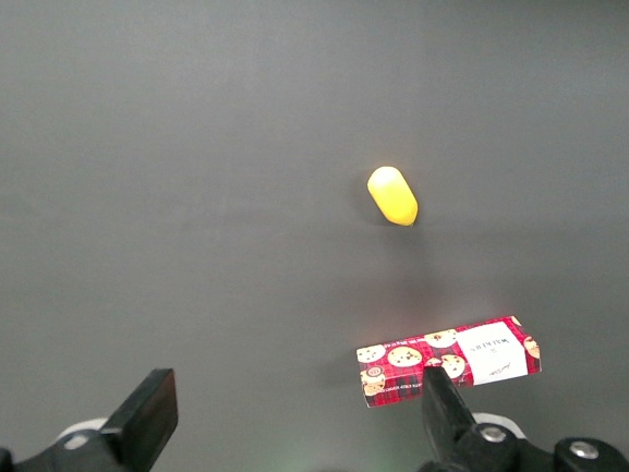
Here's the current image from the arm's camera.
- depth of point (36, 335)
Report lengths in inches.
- 25.1 inches
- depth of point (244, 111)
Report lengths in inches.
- 21.9 inches
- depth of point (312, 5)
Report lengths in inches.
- 20.6 inches
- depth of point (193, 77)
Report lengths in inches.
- 21.6 inches
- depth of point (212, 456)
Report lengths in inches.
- 27.0 inches
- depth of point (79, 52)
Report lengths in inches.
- 21.5 inches
